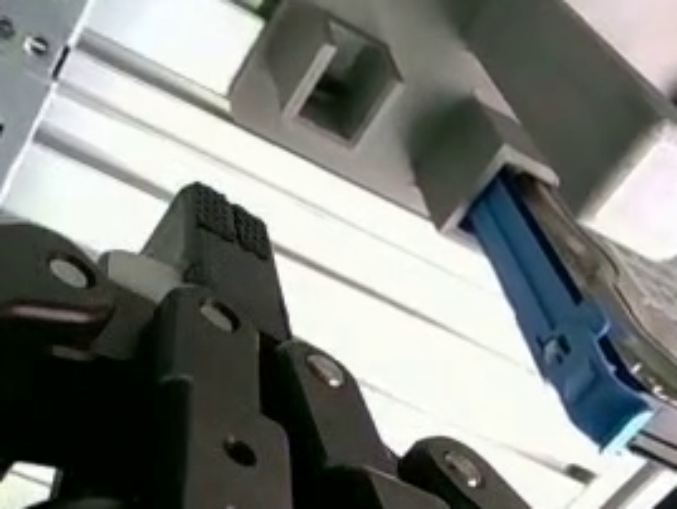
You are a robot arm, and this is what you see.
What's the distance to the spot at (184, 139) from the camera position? About 0.374m
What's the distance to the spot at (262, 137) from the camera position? About 0.379m
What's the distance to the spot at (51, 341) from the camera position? About 0.103m
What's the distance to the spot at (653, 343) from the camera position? About 0.274m
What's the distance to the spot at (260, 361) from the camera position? About 0.128m
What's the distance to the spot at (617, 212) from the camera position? About 0.241m
